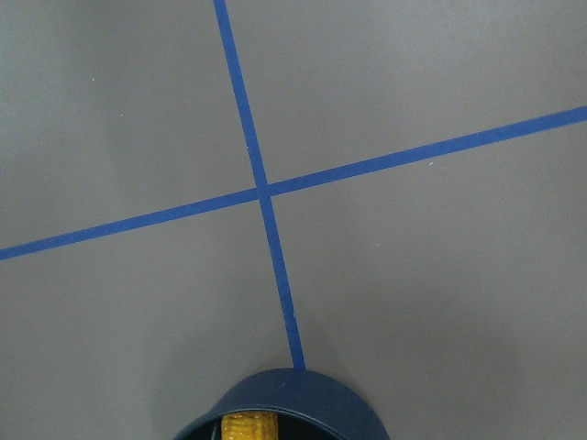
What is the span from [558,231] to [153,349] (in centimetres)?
33.8

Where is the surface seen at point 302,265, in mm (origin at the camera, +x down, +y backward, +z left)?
(38, -343, -7)

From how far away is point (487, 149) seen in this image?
12.30 inches

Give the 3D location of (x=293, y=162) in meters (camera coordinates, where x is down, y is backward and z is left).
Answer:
(-0.045, -0.343, 0.000)

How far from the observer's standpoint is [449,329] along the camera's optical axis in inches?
12.62

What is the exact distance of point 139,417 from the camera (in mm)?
376

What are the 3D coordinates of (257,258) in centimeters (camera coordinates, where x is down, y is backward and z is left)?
(3.4, -35.1, 3.0)

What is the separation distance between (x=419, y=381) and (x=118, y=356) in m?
0.260

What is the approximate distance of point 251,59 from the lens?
13.71 inches

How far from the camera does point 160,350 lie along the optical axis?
371mm

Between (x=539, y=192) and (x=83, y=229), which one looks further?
(x=83, y=229)

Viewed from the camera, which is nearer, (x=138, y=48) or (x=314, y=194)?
(x=314, y=194)

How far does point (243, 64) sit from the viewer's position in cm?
35.0

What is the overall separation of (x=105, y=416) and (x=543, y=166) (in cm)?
42.1

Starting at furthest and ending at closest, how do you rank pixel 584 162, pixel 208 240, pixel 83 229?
pixel 83 229, pixel 208 240, pixel 584 162

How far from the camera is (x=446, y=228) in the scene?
32.0cm

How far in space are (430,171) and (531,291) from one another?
4.46 inches

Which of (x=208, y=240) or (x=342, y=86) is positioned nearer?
(x=342, y=86)

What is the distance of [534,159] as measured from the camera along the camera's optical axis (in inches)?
12.04

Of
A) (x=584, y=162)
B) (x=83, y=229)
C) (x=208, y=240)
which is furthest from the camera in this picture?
(x=83, y=229)

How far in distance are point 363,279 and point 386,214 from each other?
0.054 m

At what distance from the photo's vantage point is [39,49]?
15.35 inches

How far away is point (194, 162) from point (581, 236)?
301mm
